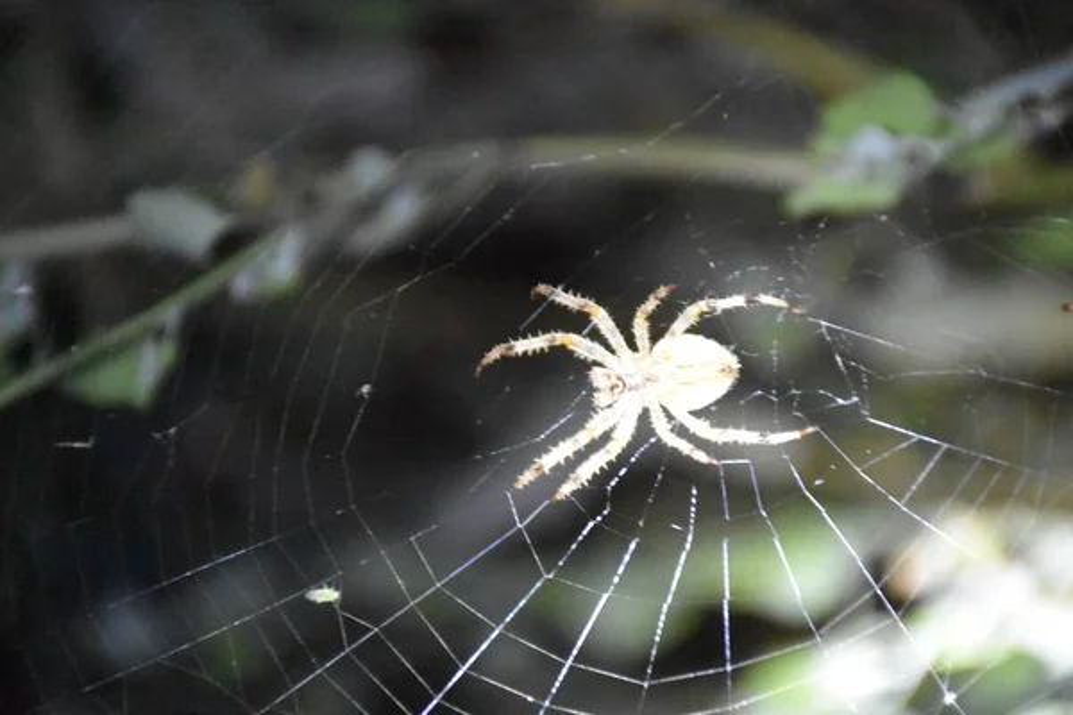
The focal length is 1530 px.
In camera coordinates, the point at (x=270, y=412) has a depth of 282 millimetres.
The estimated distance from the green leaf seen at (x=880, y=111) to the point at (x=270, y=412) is 122 millimetres.
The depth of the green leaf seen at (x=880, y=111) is 241 millimetres.
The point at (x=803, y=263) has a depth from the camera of 258 millimetres.
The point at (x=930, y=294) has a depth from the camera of 255 millimetres.
